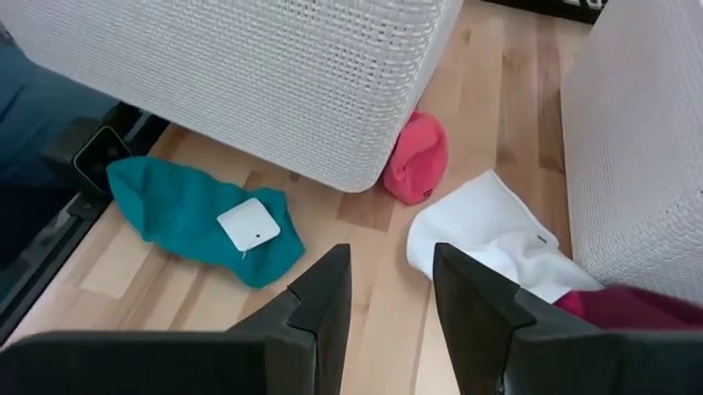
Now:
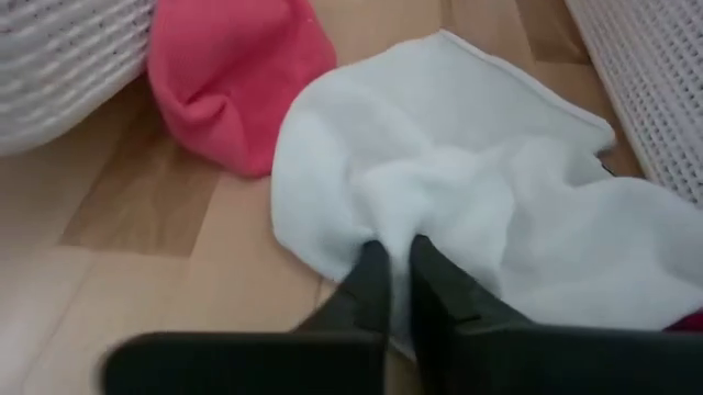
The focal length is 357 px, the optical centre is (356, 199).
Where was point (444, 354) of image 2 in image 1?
on the gripper
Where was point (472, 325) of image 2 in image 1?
on the gripper
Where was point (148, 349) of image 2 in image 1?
on the gripper
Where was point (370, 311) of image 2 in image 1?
on the gripper
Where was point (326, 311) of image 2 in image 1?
on the gripper
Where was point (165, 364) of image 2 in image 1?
on the gripper
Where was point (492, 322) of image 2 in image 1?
on the gripper
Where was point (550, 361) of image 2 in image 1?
on the gripper
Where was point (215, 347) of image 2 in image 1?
on the gripper
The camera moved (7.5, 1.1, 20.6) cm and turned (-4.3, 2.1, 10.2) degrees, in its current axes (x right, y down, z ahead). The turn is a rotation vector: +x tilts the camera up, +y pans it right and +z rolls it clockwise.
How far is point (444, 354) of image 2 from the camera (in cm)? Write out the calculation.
Match in image 1: it moves with the camera, so can't triangulate
Depth by eye: about 7.1 cm
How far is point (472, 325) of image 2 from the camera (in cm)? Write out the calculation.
Match in image 1: it moves with the camera, so can't triangulate
Depth by eye: about 6.0 cm
